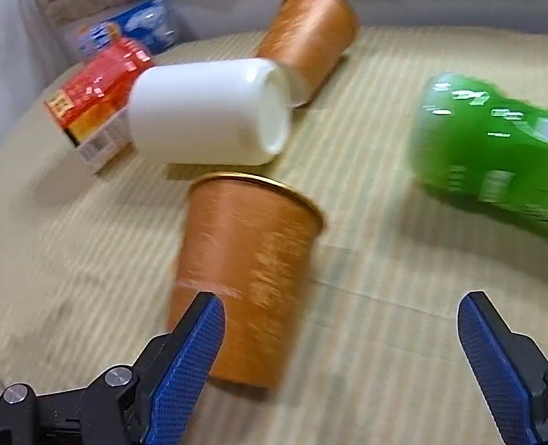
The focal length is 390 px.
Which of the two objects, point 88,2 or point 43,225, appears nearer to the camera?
point 43,225

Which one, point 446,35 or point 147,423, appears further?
point 446,35

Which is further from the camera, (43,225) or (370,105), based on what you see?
(43,225)

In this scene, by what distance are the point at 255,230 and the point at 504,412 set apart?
0.380 ft

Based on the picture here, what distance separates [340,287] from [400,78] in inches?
7.17

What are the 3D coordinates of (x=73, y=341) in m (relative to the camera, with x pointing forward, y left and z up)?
(0.227, 0.136, -0.079)

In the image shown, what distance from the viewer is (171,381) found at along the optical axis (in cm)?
8.2

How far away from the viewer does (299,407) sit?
0.170 meters

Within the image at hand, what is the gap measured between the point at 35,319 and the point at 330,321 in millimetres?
218

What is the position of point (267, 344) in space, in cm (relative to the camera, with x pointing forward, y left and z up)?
(15.4, 0.4, -4.9)

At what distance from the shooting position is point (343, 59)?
0.316m

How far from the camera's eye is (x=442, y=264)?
0.189 metres

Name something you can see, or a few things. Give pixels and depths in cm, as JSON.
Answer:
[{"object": "red snack pack", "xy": [96, 97], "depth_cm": 27.4}, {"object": "green can-shaped pack", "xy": [524, 167], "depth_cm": 15.3}, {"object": "white cup", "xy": [211, 114], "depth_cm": 22.7}]

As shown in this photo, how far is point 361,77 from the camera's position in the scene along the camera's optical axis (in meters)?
0.295

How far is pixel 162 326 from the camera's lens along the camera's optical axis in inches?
8.53

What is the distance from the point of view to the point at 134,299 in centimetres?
23.3

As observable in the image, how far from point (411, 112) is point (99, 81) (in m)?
0.243

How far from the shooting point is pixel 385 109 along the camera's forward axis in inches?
10.50
